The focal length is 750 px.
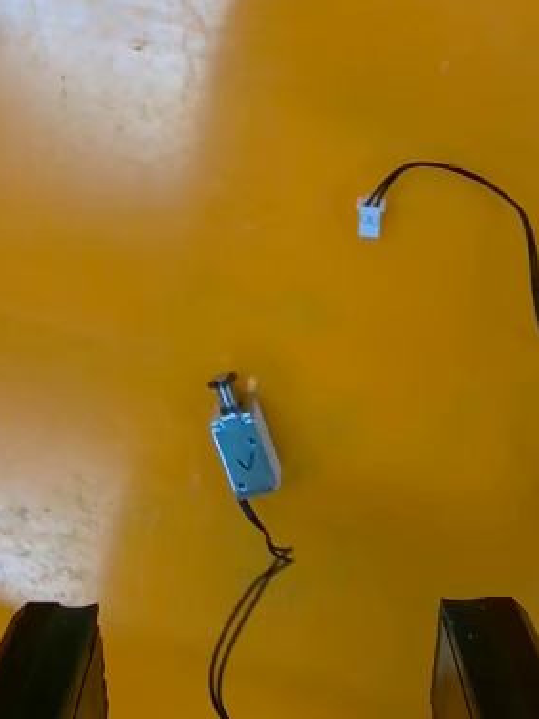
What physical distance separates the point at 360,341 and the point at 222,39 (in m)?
0.075

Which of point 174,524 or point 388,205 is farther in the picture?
point 174,524

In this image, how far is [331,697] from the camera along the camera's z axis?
208 millimetres

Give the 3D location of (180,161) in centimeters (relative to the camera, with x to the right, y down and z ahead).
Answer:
(-2.0, -4.4, 16.5)

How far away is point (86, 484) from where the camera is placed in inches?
7.61

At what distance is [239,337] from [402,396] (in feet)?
0.134

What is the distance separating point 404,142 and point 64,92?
0.077 metres

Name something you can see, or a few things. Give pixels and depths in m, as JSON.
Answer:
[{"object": "thin black lead", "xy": [532, 255], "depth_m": 0.165}]

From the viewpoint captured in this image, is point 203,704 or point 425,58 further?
point 203,704

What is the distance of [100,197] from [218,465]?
0.071m

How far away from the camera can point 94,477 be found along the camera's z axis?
193 millimetres

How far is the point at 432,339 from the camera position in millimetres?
174

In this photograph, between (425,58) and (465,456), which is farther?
(465,456)

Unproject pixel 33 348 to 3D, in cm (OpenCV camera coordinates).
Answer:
(-5.7, -0.3, 18.3)

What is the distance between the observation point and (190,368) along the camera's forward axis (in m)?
0.181

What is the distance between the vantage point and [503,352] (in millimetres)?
174

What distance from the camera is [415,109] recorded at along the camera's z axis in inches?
6.21

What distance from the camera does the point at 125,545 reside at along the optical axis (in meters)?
0.198
